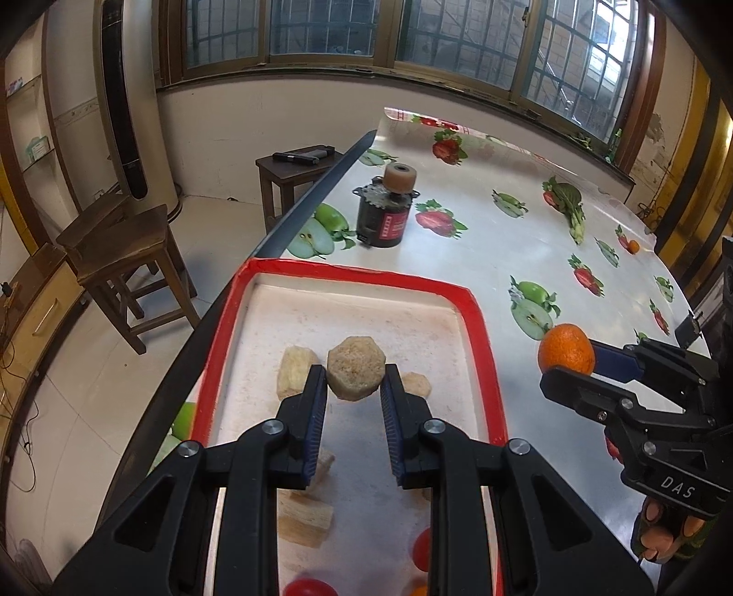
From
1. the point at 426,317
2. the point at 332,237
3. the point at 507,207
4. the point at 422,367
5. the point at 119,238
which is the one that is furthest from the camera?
the point at 119,238

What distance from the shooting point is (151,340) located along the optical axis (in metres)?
0.99

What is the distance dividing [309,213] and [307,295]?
0.12m

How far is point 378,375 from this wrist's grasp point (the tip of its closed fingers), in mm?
24

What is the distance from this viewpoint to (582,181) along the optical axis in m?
0.44

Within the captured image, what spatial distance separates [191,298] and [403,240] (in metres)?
1.18

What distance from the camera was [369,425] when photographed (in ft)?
0.60

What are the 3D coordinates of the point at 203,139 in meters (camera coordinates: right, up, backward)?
(-0.928, 1.005, -1.368)

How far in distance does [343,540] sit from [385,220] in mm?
288

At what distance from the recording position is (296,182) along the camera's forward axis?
3.356ft

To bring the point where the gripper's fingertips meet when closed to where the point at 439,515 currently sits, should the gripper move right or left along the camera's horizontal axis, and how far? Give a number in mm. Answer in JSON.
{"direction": "right", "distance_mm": 20}

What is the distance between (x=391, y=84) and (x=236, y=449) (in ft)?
4.50

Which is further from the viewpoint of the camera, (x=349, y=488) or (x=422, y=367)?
(x=422, y=367)

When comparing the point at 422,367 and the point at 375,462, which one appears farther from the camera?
the point at 422,367

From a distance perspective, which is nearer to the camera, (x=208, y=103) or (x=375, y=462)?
(x=375, y=462)

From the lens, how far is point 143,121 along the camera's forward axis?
1.01 meters

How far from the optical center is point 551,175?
1.558 feet

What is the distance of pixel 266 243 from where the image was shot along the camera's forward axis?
0.982ft

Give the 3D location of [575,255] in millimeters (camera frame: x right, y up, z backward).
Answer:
(389, 79, -374)

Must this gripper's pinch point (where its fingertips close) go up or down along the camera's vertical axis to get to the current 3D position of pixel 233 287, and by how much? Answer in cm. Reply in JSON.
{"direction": "up", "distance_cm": 4.5}

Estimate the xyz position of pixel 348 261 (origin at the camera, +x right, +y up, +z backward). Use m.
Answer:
(-0.004, 0.042, -0.299)

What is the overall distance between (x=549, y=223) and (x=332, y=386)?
52.9cm

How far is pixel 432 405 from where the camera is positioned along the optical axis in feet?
0.66

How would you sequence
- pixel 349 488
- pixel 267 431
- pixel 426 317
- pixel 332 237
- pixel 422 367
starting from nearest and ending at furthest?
pixel 267 431, pixel 349 488, pixel 422 367, pixel 426 317, pixel 332 237

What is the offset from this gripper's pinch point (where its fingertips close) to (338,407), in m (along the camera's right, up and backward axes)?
(-0.010, -0.041, -0.059)

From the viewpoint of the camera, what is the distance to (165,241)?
734 mm

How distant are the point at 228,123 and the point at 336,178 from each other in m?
1.38
